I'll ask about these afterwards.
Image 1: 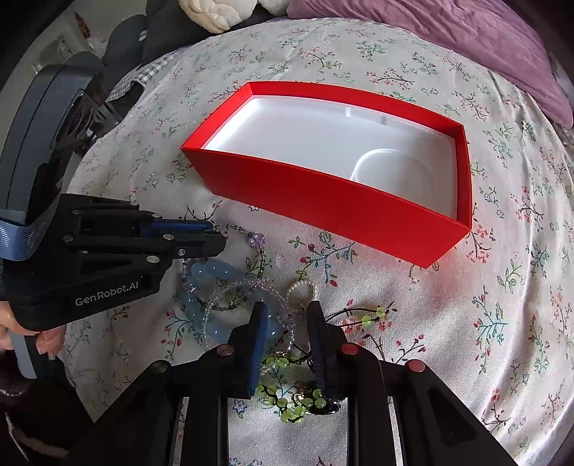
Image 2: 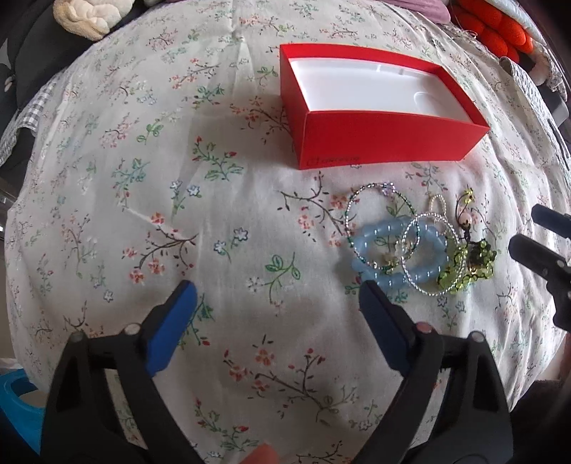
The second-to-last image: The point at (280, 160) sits 13.2 cm from the camera.
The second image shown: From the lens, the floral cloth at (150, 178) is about 15.2 cm away.
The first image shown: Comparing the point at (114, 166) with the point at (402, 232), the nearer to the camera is the point at (402, 232).
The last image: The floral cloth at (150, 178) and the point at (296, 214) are 11.8 cm apart.
